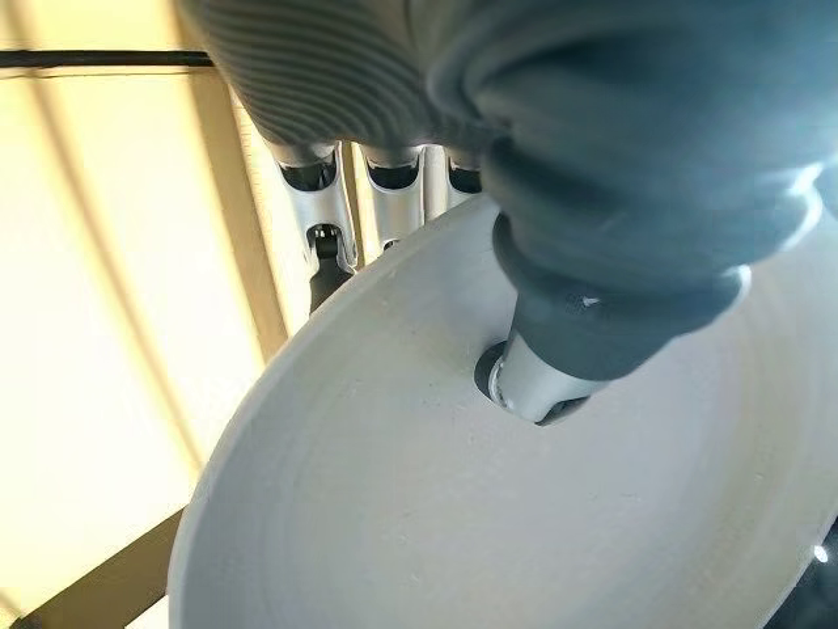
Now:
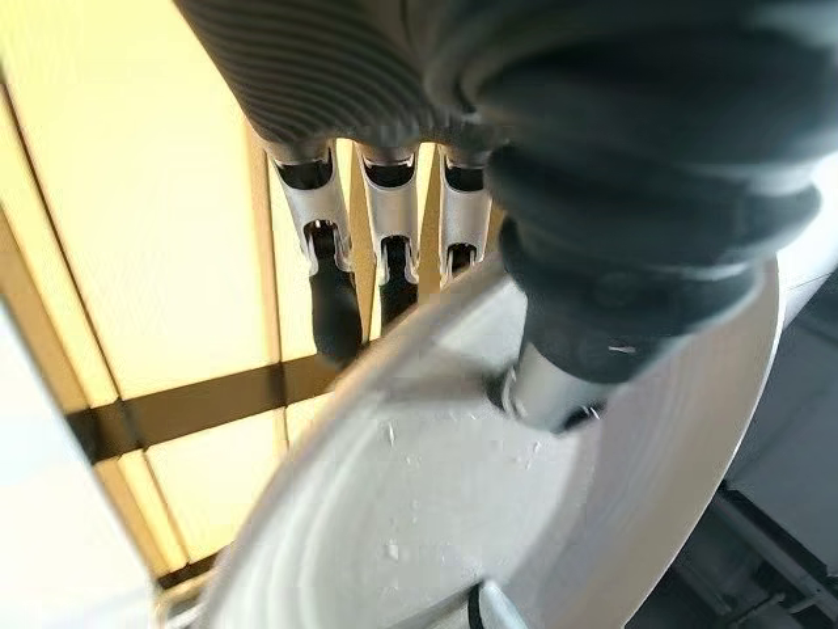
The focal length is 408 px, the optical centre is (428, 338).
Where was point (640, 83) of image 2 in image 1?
on the gripper
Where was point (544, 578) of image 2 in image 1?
out of view
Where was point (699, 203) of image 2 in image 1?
on the gripper
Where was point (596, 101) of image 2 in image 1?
on the gripper
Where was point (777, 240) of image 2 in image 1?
on the gripper
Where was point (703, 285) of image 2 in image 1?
on the gripper
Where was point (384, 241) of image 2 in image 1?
on the gripper
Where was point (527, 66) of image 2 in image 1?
on the gripper
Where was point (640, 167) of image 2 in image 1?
on the gripper
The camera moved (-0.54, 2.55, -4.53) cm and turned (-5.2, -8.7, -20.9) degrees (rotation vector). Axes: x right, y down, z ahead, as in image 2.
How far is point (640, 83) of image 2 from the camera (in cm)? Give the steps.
In image 1: it moves with the camera, so can't triangulate
Depth ≈ 4.6 cm
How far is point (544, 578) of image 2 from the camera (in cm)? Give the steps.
In image 1: out of view, so can't triangulate
Depth ≈ 21.4 cm
